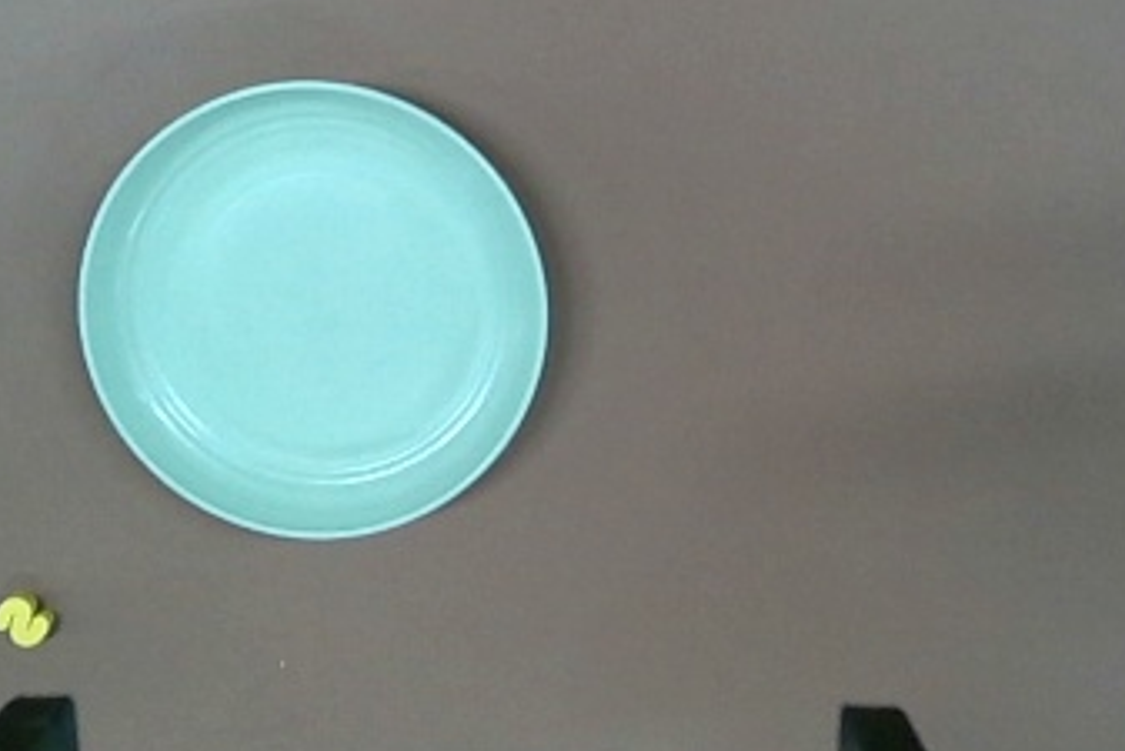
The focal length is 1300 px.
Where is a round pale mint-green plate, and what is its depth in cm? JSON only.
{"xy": [315, 285], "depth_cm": 56.6}
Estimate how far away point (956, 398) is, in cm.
58.1
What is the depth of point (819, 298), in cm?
57.2
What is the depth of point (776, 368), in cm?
57.8
